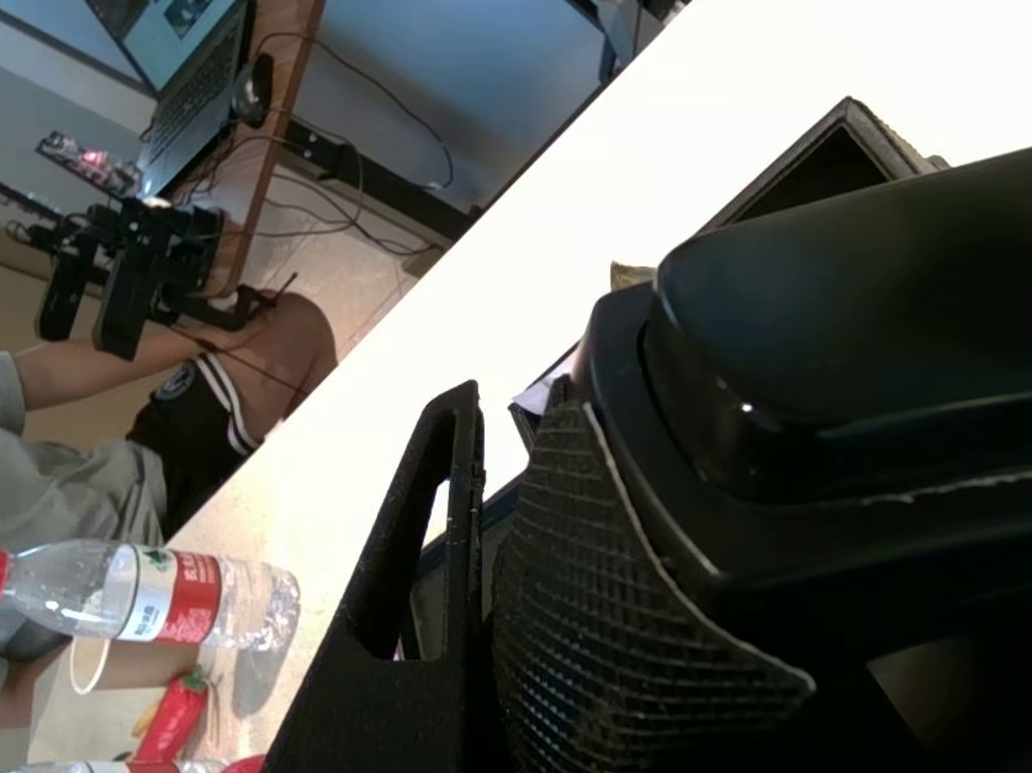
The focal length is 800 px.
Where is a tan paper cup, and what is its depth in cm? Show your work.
Pixel: (109, 663)
Edge pixels: (69, 666), (192, 666)
Span in the image = 192 - 69 = 123 px
True span ≈ 10.0 cm
Distance from the camera = focal length × true span / span in the image = 800 × 10.0 / 123 = 65.0 cm
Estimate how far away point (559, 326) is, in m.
0.448
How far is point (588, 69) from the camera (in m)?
1.770
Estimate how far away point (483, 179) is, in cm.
195.1
